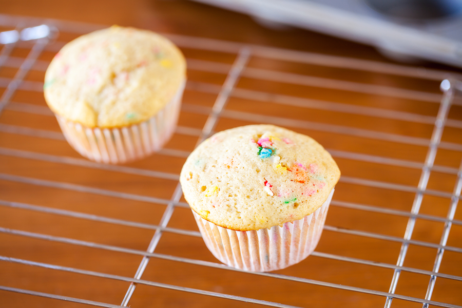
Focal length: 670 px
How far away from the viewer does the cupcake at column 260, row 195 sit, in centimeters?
28.9cm
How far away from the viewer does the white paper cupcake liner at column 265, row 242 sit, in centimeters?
29.5cm
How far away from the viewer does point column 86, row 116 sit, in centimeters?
33.8cm
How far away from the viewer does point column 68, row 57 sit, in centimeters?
36.4cm
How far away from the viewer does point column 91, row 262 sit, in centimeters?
33.3cm
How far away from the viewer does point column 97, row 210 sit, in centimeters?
35.6cm
